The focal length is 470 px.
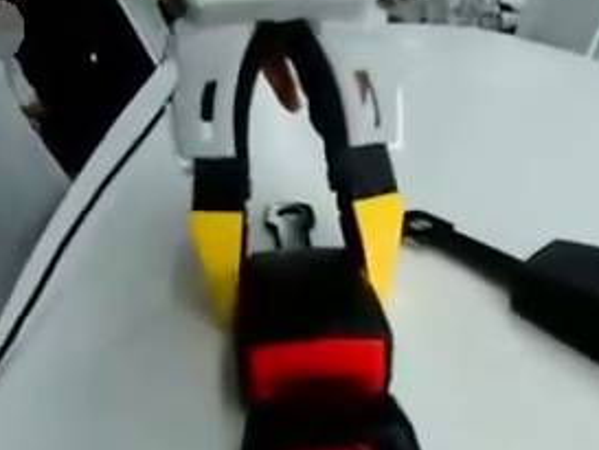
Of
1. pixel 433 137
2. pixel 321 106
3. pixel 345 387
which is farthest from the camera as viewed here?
pixel 433 137

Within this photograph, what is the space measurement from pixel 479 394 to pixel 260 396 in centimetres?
7.8

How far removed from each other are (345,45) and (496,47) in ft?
3.562

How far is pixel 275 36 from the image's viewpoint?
7.76 inches

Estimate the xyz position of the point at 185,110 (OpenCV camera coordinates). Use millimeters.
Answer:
(-46, -47, 181)

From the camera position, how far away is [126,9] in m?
0.997

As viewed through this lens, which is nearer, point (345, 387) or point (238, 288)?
point (345, 387)

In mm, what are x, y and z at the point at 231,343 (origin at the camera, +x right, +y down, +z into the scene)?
(-28, 47, 181)

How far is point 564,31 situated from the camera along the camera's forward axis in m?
1.285

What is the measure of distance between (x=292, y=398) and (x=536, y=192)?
245 millimetres

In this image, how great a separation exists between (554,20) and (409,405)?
1688 mm

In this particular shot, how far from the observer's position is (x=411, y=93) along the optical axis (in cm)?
54.9

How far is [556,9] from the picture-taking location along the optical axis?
1.363 metres

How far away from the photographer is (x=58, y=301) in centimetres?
21.5

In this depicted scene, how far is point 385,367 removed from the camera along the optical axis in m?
0.138

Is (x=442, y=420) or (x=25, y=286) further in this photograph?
(x=25, y=286)

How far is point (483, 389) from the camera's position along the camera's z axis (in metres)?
0.150

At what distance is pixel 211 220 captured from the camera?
17.7 centimetres

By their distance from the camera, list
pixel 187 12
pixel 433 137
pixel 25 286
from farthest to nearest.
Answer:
pixel 433 137
pixel 25 286
pixel 187 12

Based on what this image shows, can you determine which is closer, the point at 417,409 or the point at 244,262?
the point at 417,409

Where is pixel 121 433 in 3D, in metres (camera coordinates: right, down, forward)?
(-0.064, 0.071, 0.142)

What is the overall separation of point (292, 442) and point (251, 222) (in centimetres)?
17.0

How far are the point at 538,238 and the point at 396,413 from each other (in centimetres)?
16.9
